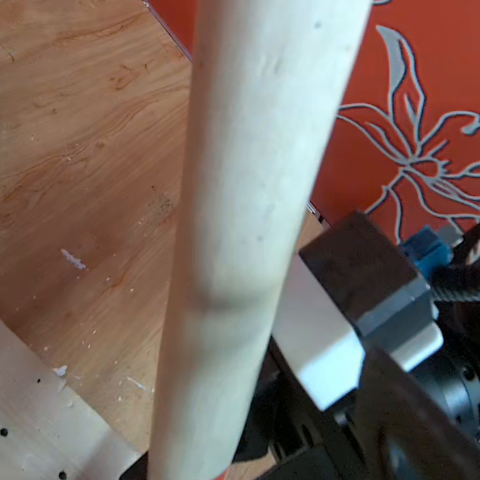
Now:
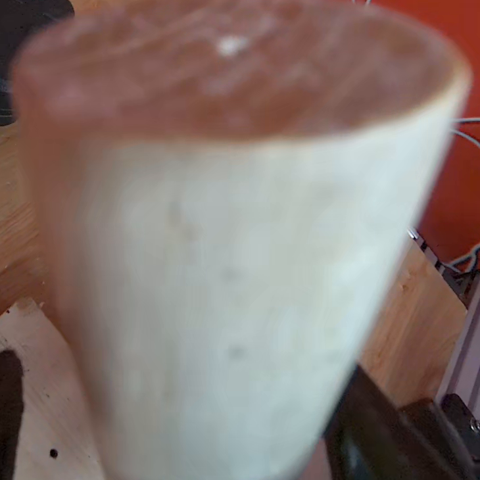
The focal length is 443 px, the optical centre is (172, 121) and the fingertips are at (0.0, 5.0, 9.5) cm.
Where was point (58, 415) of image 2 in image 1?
[6, 396]
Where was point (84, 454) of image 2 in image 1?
[34, 429]
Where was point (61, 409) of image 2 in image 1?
[8, 390]
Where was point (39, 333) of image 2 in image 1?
out of view
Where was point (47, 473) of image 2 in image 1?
out of view
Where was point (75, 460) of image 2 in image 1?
[25, 436]
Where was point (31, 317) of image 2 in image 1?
out of view
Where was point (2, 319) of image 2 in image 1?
out of view
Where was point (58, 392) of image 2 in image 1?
[4, 375]
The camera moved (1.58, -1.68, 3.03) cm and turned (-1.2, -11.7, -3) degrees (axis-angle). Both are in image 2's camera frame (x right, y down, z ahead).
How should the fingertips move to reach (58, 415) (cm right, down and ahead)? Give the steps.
Match in image 1: (6, 396)
Lens distortion: small
With the camera's turn undone = (6, 396) rotated by (1.2, 11.7, 3) degrees = (92, 363)
Shift in y = 363 - 415 = -52 px
Pixels from centre = 363 - 121 = 242 px
Depth = (focal length × move down - pixels from centre × move ahead) / shift = (443 × (-1.68) - 242 × 3.03) / (-52) = (-744.24 - 733.26) / (-52) = -1477.5 / (-52) = 28.4 cm
Right of the camera ≈ -7.3 cm
Down from the camera ≈ 17.7 cm
From the fingertips = (right, down, depth) - fingertips = (-7.3, 17.7, 28.4) - (0.0, 5.0, 9.5) = (-7.3, 12.7, 18.9) cm
Would closing now pinch that exact spot? no
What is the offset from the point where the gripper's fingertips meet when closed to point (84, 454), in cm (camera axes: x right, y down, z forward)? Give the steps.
Match in image 1: (34, 429)
Lens distortion: small
With the camera's turn undone = (34, 429) rotated by (1.2, 11.7, 3) degrees = (115, 398)
Shift in y = 398 - 454 = -56 px
Pixels from centre = 398 - 121 = 277 px
Depth = (focal length × move down - pixels from centre × move ahead) / shift = (443 × (-1.68) - 277 × 3.03) / (-56) = (-744.24 - 839.31) / (-56) = -1583.55 / (-56) = 28.3 cm
Right of the camera ≈ -5.6 cm
Down from the camera ≈ 20.1 cm
From the fingertips = (right, down, depth) - fingertips = (-5.6, 20.1, 28.3) - (0.0, 5.0, 9.5) = (-5.6, 15.1, 18.8) cm
Would closing now pinch that exact spot? no
